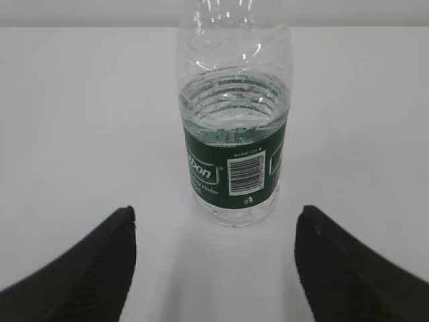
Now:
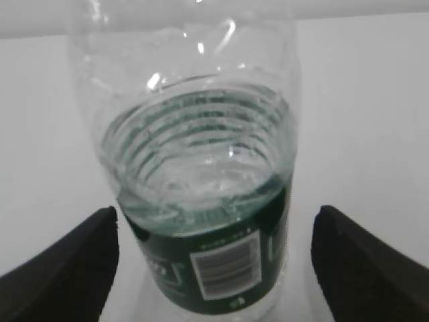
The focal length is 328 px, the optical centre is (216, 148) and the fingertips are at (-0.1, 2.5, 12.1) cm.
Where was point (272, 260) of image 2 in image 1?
[270, 175]
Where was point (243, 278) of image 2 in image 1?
[253, 182]
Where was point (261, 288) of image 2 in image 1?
[263, 194]
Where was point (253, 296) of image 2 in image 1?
[257, 199]
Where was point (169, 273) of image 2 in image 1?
[212, 175]
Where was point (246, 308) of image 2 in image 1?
[252, 207]
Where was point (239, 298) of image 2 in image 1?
[249, 197]
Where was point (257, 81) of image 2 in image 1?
[268, 71]
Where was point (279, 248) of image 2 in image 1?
[275, 169]
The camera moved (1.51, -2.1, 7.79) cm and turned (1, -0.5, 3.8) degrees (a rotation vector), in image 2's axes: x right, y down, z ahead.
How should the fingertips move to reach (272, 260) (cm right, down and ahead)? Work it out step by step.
In image 1: (270, 175)
Lens distortion: small
Without the rotation = (270, 175) rotated by (-1, 0.5, -3.8) degrees = (275, 177)
Shift in y = 177 - 260 = -83 px
Pixels from centre = 177 - 148 = 29 px
Depth = (focal length * move down - pixels from centre * move ahead) / shift = (328 * (-2.1) - 29 * 7.79) / (-83) = (-688.8 - 225.91) / (-83) = -914.71 / (-83) = 11.0 cm
Right of the camera = (x - centre x) * depth / focal length = (272 - 216) * 11.0 / 328 = 1.9 cm
Down from the camera = (y - centre y) * depth / focal length = (260 - 148) * 11.0 / 328 = 3.8 cm
From the fingertips = (right, down, depth) - fingertips = (1.9, 3.8, 11.0) - (-0.1, 2.5, 12.1) = (2.0, 1.3, -1.1) cm
Would closing now pinch that exact spot? yes
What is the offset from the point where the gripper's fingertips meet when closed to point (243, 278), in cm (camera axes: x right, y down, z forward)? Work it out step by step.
In image 1: (253, 182)
Lens distortion: small
Without the rotation = (253, 182) rotated by (-1, 0.5, -3.8) degrees = (258, 185)
Shift in y = 185 - 278 = -93 px
Pixels from centre = 185 - 148 = 37 px
Depth = (focal length * move down - pixels from centre * move ahead) / shift = (328 * (-2.1) - 37 * 7.79) / (-93) = (-688.8 - 288.23) / (-93) = -977.03 / (-93) = 10.5 cm
Right of the camera = (x - centre x) * depth / focal length = (243 - 216) * 10.5 / 328 = 0.9 cm
Down from the camera = (y - centre y) * depth / focal length = (278 - 148) * 10.5 / 328 = 4.2 cm
From the fingertips = (right, down, depth) - fingertips = (0.9, 4.2, 10.5) - (-0.1, 2.5, 12.1) = (1.0, 1.7, -1.6) cm
Would closing now pinch that exact spot? yes
